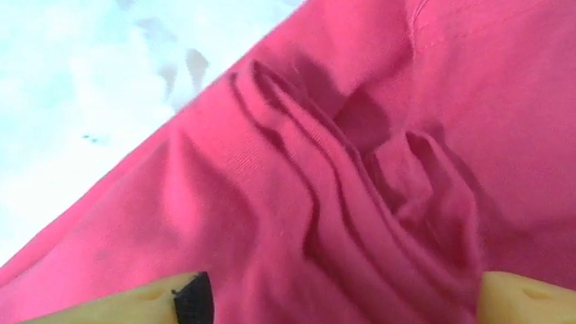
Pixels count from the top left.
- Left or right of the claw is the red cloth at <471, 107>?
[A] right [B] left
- [A]
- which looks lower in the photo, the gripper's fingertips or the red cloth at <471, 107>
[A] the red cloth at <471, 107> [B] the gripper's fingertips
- [B]
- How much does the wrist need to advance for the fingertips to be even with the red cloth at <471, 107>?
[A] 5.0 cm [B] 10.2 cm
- [A]
